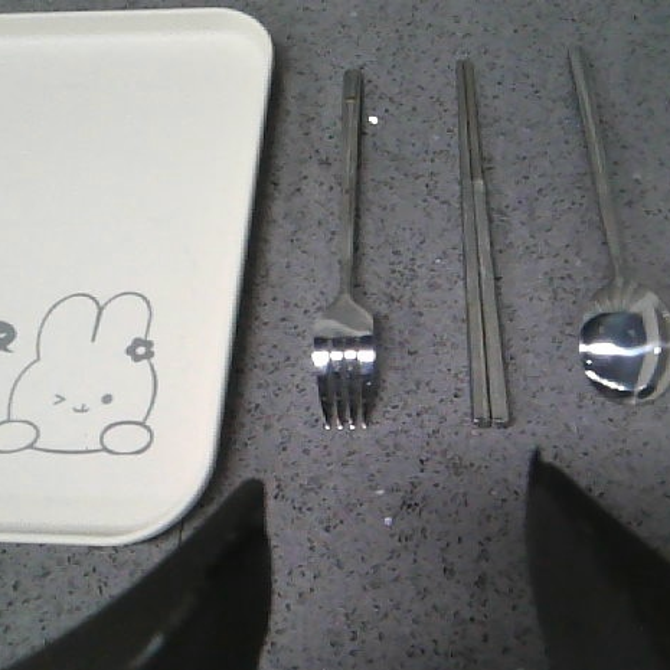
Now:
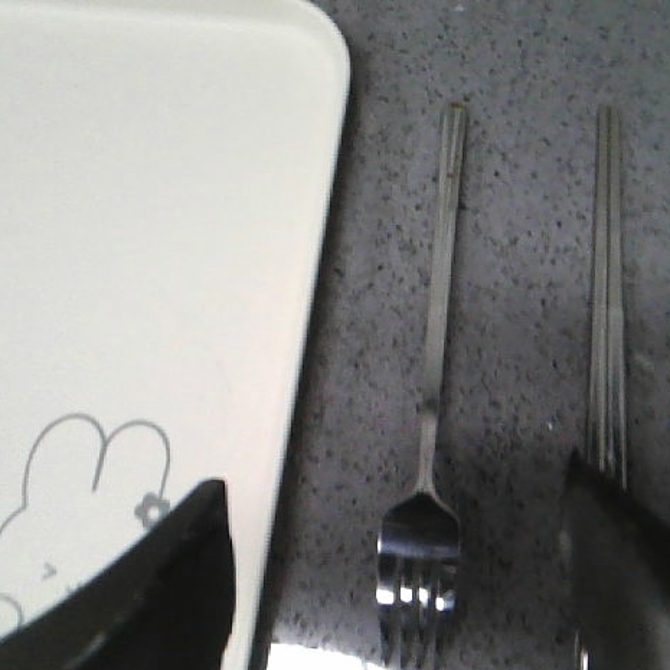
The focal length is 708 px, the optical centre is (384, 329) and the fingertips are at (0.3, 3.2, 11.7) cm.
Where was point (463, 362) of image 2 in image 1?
[371, 229]
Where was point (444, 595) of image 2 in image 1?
[366, 362]
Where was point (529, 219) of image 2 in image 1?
[412, 136]
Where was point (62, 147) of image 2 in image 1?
[55, 125]
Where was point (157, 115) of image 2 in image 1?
[128, 100]
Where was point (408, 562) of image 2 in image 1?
[336, 341]
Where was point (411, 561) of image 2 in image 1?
[339, 340]
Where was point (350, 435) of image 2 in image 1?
[290, 285]
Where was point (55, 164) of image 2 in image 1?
[50, 137]
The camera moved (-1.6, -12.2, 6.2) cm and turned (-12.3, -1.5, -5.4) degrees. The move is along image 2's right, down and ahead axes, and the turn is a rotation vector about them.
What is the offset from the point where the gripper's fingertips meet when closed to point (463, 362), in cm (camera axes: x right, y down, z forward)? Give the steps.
In image 1: (371, 229)
Lens distortion: small
Without the rotation = (371, 229) rotated by (12.3, 1.5, 5.4) degrees = (407, 67)
Shift in y = 67 - 362 = -295 px
Pixels from centre = 67 - 329 = -262 px
Depth = (focal length * move down - pixels from centre * move ahead) / shift = (708 * (-12.2) - (-262) * 6.2) / (-295) = (-8637.6 - (-1624.4)) / (-295) = -7013.2 / (-295) = 23.8 cm
Right of the camera = (x - centre x) * depth / focal length = (463 - 384) * 23.8 / 708 = 2.7 cm
Down from the camera = (y - centre y) * depth / focal length = (362 - 329) * 23.8 / 708 = 1.1 cm
Offset = (right, down, depth) - fingertips = (2.7, 1.1, 23.8) - (0.3, 3.2, 11.7) = (2.4, -2.1, 12.1) cm
Between the fingers? no
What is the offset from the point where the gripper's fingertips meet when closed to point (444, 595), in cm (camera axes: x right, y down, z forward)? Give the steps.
In image 1: (366, 362)
Lens distortion: small
Without the rotation = (366, 362) rotated by (12.3, 1.5, 5.4) degrees = (389, 208)
Shift in y = 208 - 595 = -387 px
Pixels from centre = 208 - 329 = -121 px
Depth = (focal length * move down - pixels from centre * move ahead) / shift = (708 * (-12.2) - (-121) * 6.2) / (-387) = (-8637.6 - (-750.2)) / (-387) = -7887.4 / (-387) = 20.4 cm
Right of the camera = (x - centre x) * depth / focal length = (444 - 384) * 20.4 / 708 = 1.7 cm
Down from the camera = (y - centre y) * depth / focal length = (595 - 329) * 20.4 / 708 = 7.7 cm
Offset = (right, down, depth) - fingertips = (1.7, 7.7, 20.4) - (0.3, 3.2, 11.7) = (1.4, 4.5, 8.7) cm
Between the fingers? no
